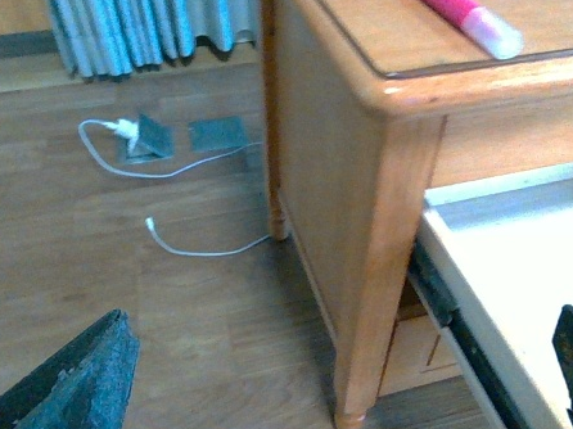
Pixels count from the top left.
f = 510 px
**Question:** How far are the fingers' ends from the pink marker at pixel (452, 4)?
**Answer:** 0.272 meters

